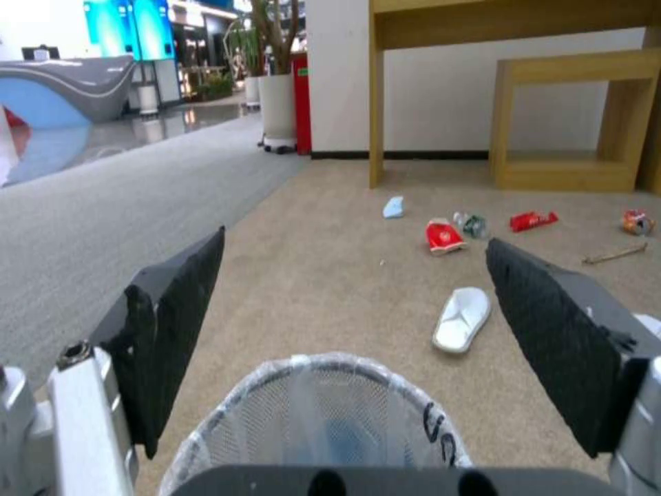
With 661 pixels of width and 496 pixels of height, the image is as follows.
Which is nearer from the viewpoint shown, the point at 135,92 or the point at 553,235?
the point at 553,235

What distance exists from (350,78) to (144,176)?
1.608 metres

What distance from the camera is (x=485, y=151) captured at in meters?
2.217

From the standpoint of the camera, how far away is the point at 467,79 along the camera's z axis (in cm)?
215.6

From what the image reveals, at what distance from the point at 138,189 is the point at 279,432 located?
2250 mm

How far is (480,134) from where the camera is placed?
220.5cm

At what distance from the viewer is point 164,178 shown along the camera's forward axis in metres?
2.408

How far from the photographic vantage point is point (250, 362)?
79.3 centimetres

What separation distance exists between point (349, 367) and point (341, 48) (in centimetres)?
226.0

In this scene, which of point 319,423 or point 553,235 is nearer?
point 319,423

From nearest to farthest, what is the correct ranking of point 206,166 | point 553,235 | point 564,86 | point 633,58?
point 553,235
point 633,58
point 564,86
point 206,166

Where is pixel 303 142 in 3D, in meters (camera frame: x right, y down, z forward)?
(-0.213, -0.640, 2.657)

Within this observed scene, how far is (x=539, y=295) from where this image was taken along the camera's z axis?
0.323ft

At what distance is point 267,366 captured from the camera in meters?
0.354

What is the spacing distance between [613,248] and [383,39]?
4.480ft

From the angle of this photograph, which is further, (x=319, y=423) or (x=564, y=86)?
(x=564, y=86)

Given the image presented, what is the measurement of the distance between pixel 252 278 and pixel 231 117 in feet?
15.312

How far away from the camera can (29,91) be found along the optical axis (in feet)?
17.183

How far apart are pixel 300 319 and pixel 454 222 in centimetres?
78.5

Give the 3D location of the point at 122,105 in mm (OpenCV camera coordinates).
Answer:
(-3882, -2024, 6202)

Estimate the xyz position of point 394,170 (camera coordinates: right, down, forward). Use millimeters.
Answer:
(407, -377, 2119)

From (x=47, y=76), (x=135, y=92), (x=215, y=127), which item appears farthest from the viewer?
(x=135, y=92)

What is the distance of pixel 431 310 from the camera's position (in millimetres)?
910
